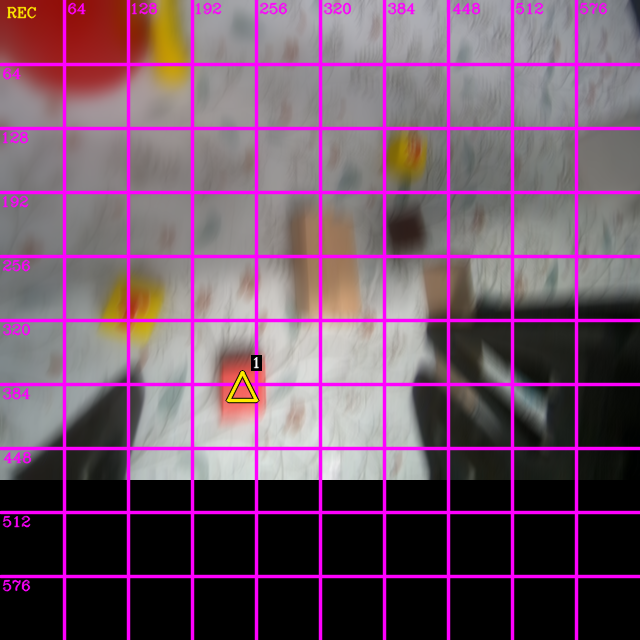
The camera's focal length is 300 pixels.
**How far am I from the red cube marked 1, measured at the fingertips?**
Distance is 12.0 centimetres.

